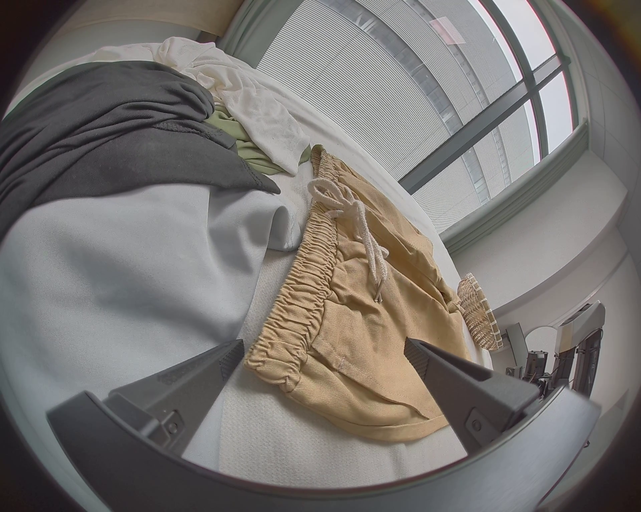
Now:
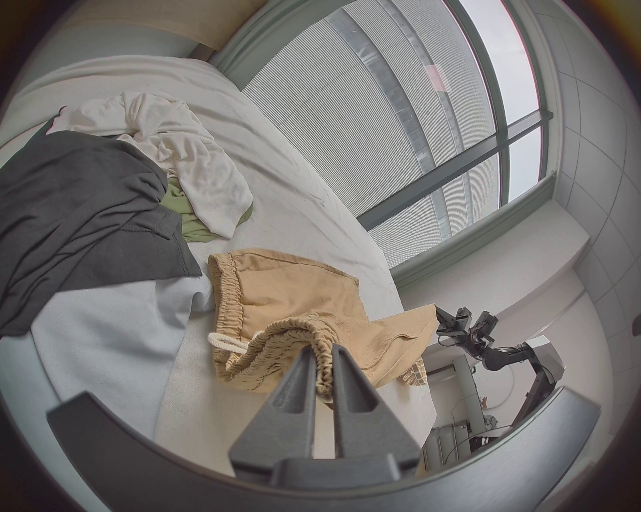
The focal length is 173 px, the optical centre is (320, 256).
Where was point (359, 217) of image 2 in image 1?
[398, 182]
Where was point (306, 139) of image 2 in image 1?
[333, 104]
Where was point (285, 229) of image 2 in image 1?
hidden
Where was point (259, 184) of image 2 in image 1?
[307, 133]
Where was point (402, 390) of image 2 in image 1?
[478, 357]
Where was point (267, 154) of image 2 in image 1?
[304, 112]
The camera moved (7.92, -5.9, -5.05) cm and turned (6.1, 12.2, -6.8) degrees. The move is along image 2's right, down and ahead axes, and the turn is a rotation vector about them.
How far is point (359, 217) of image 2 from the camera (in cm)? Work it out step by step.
In image 1: (398, 182)
Lens distortion: too large to triangulate
Depth ≈ 150.7 cm
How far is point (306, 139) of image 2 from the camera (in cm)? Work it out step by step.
In image 1: (333, 104)
Lens distortion: too large to triangulate
Depth ≈ 98.3 cm
